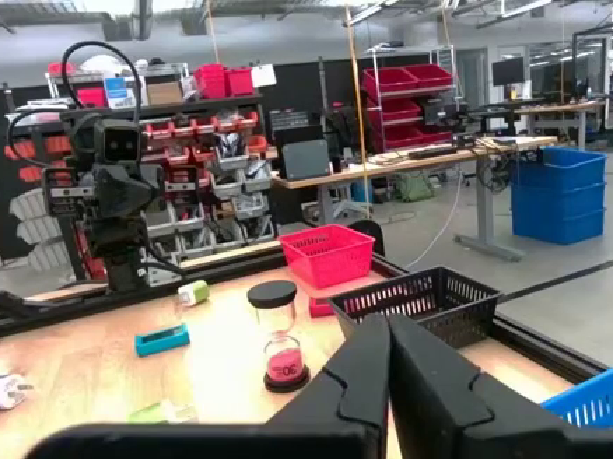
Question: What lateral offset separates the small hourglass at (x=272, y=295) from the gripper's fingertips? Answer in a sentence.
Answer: Relative to the jaws, the side-to-side position of the small hourglass at (x=272, y=295) is 7.3 centimeters left.

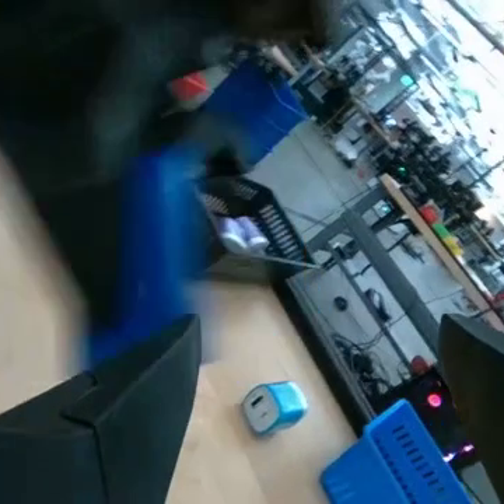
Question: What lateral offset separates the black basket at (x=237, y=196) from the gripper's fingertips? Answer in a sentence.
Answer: Relative to the jaws, the side-to-side position of the black basket at (x=237, y=196) is 5.1 centimeters left.

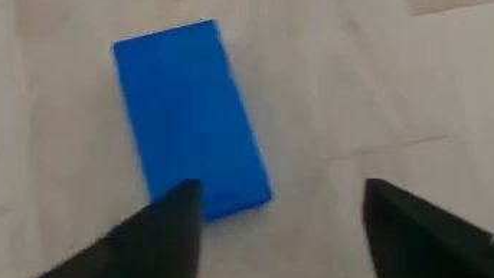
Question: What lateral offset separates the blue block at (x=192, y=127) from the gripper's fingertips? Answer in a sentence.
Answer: Relative to the jaws, the side-to-side position of the blue block at (x=192, y=127) is 2.4 centimeters left.

